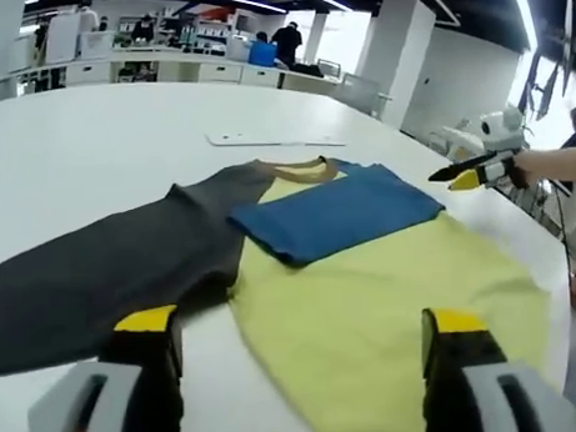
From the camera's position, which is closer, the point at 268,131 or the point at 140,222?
the point at 140,222

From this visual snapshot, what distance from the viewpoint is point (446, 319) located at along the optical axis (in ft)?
0.289

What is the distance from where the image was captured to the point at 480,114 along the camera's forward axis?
339.7 centimetres

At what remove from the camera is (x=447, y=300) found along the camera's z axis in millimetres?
211

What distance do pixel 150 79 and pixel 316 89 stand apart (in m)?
2.960

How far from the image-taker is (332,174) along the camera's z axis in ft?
1.270

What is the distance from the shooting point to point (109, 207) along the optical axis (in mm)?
225

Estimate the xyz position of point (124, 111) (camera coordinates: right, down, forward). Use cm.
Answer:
(-36.9, -22.5, 47.2)

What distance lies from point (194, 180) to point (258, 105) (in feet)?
1.502

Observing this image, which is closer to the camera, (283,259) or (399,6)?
(283,259)

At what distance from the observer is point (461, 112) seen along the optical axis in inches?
144.36

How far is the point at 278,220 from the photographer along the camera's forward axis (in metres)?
0.261

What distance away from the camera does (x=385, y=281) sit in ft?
0.724

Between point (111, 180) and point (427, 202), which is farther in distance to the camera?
point (427, 202)

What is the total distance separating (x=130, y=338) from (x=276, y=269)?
14.0cm

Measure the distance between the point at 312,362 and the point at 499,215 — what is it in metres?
0.547

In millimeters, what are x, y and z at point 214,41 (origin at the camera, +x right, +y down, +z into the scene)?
(-1668, -3779, 4697)

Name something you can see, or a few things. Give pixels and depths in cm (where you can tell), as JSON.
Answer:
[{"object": "blue sleeve", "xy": [335, 211], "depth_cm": 29.9}, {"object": "white table", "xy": [75, 157], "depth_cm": 28.2}, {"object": "garment", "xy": [387, 307], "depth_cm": 19.5}, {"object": "grey sleeve", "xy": [75, 282]}]
